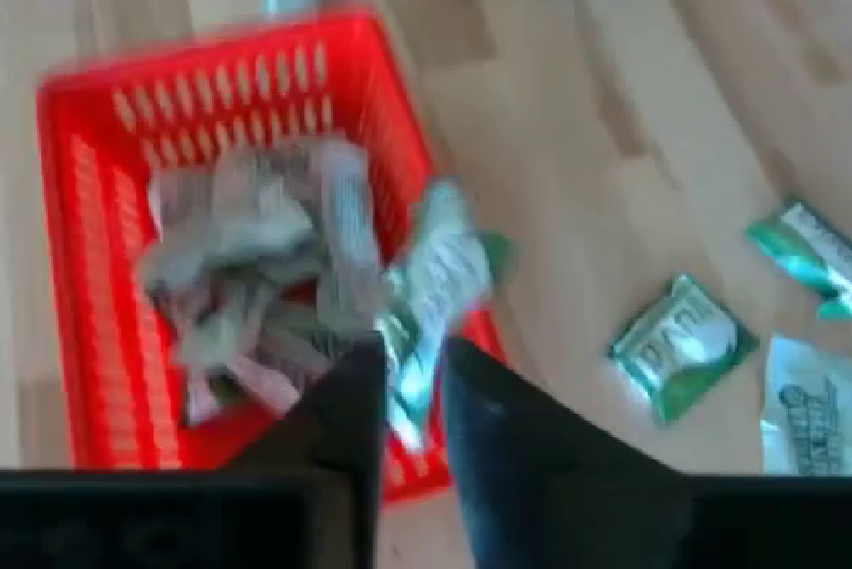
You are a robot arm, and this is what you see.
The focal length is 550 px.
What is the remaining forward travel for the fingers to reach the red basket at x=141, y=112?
10 centimetres

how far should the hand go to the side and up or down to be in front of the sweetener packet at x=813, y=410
right 15 centimetres, then down 6 centimetres

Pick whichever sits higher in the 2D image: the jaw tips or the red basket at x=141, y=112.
the red basket at x=141, y=112

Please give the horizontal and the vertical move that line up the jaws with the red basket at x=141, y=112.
left 9 centimetres, then up 4 centimetres

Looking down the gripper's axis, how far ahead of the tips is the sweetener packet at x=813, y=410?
7 centimetres

